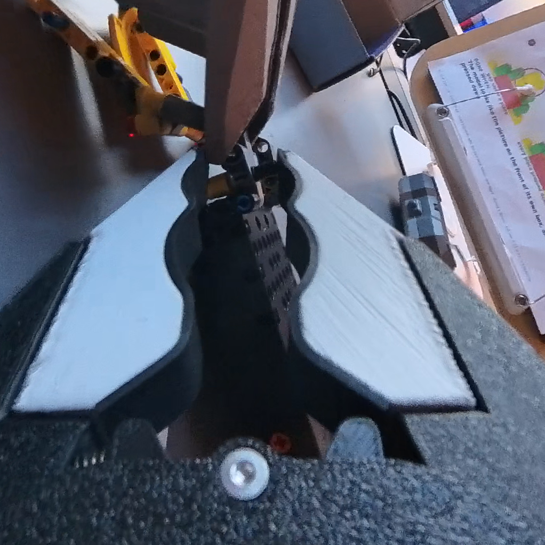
* **point (168, 383) depth estimate:** 2.8 inches
* **depth margin point (395, 109) over point (66, 444):** 20.6 inches
* **depth of point (423, 329):** 3.1 inches
* **point (224, 76) depth:** 4.5 inches
* **range to point (185, 210):** 4.0 inches
